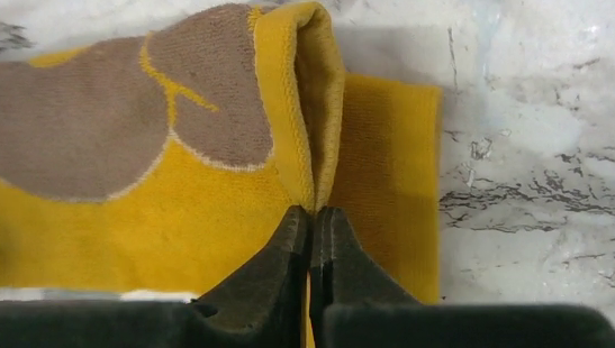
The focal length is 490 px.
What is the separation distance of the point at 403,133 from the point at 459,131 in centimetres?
2.3

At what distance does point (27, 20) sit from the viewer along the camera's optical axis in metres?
0.236

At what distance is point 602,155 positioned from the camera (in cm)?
16.0

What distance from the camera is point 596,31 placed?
153 mm

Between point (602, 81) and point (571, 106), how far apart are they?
0.040 ft

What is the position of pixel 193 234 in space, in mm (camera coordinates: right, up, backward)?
(-45, -24, -201)

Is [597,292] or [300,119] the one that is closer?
[300,119]

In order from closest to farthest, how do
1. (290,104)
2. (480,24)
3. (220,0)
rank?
(290,104)
(480,24)
(220,0)

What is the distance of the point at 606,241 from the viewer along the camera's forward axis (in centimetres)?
16.4

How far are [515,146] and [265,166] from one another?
9.0cm

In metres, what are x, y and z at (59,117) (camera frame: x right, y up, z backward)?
(-0.106, 0.025, -0.215)

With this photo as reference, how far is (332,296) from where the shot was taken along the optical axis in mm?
81

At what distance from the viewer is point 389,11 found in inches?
6.94

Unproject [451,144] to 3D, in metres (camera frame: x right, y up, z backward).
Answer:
(0.053, 0.011, -0.177)

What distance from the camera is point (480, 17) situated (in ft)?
0.543

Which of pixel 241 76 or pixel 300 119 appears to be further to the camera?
pixel 241 76

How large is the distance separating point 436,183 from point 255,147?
0.067 m

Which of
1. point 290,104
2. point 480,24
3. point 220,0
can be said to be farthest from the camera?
point 220,0

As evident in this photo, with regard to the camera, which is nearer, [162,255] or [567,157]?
[567,157]

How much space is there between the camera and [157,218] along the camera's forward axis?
20.8 cm

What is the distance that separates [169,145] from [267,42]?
0.237 feet

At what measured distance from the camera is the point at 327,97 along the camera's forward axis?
0.156 m

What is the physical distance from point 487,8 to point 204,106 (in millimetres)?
109
